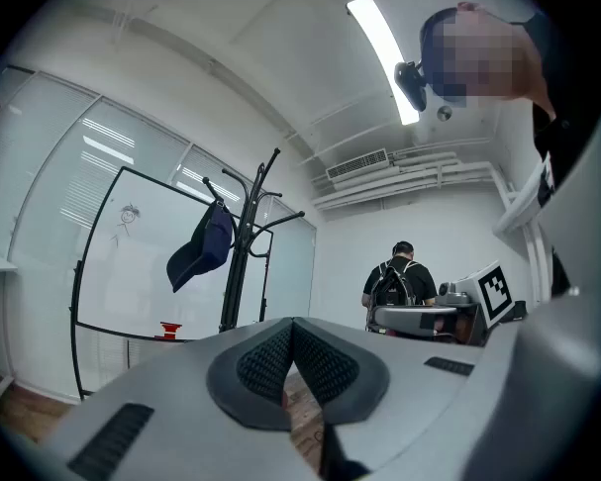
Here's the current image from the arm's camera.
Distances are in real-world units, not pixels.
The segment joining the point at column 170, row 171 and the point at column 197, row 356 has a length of 1.5m.
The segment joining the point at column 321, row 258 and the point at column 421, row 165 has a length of 2.2m.
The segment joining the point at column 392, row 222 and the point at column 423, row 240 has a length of 0.6m.
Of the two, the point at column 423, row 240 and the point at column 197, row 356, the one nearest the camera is the point at column 197, row 356.
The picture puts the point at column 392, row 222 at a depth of 2.2m.
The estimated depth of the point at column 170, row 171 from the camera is 0.9m.
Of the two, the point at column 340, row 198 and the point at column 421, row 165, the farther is the point at column 340, row 198.
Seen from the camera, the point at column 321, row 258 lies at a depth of 2.7m.
